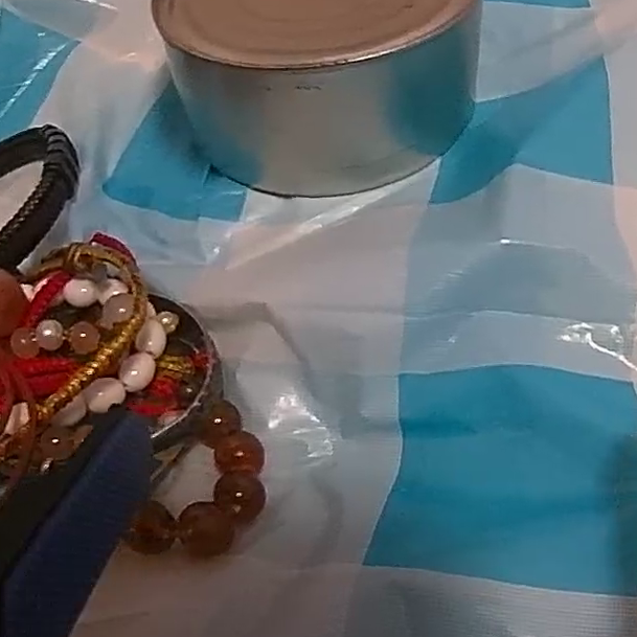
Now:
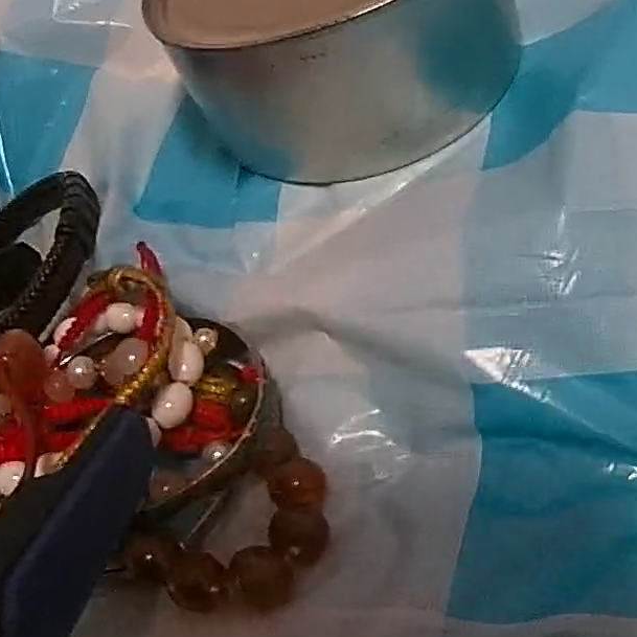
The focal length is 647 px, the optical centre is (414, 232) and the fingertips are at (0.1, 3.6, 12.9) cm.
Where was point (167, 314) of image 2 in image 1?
[137, 294]
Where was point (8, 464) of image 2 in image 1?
out of view
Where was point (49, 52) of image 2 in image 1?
[36, 17]
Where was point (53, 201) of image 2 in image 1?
[34, 153]
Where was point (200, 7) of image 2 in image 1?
[205, 17]
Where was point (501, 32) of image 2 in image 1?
[462, 90]
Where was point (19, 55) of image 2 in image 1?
[10, 15]
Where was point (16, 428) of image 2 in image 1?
out of view
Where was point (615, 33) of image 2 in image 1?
[559, 105]
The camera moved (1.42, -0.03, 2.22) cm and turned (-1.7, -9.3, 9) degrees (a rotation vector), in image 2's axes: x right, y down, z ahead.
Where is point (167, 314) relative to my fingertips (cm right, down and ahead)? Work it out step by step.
In image 1: (137, 294)
Lens distortion: large, but it has little effect on this depth
Without the rotation = (137, 294) rotated by (1.7, 9.3, -9) degrees = (265, 304)
Disparity in x = 265 - 167 = 98 px
Pixels from centre = 265 - 414 = -149 px
Depth = (focal length * move right - pixels from centre * move ahead) / disparity = (647 * 1.42 - (-149) * 2.22) / 98 = (918.74 - (-330.78)) / 98 = 1249.52 / 98 = 12.8 cm
Right of the camera: about -5.2 cm
Down from the camera: about 1.7 cm
Offset = (right, down, depth) - fingertips = (-5.2, 1.7, 12.8) - (0.1, 3.6, 12.9) = (-5.3, -1.9, -0.1) cm
Between the fingers? no
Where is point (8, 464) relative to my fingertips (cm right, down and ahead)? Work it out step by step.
In image 1: out of view, so can't triangulate
Estimated depth: about 11.1 cm
Right of the camera: about -8.6 cm
Down from the camera: about 4.9 cm
Offset = (right, down, depth) - fingertips = (-8.6, 4.9, 11.1) - (0.1, 3.6, 12.9) = (-8.7, 1.3, -1.8) cm
Between the fingers? no
